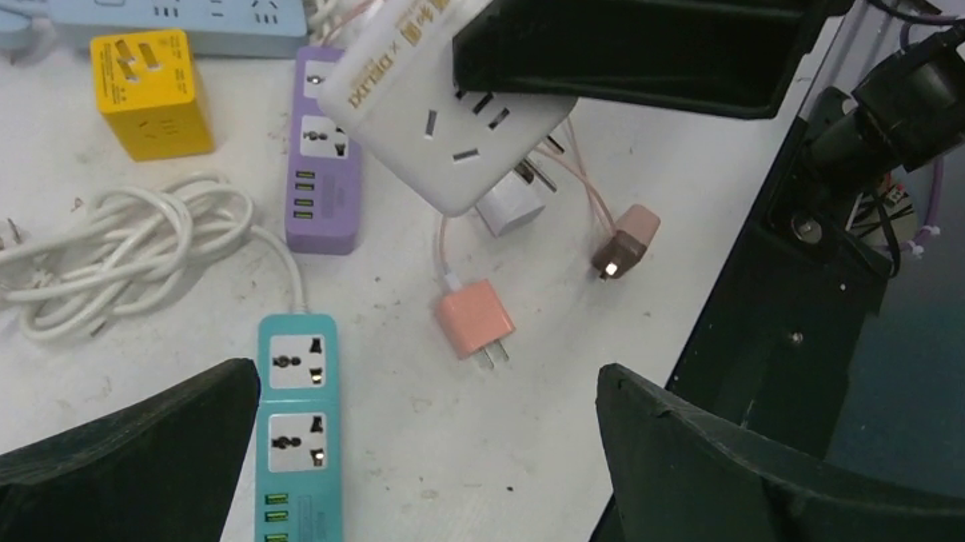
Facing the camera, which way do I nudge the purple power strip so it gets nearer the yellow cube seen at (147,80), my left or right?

right

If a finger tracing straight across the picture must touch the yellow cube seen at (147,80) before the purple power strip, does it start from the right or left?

left

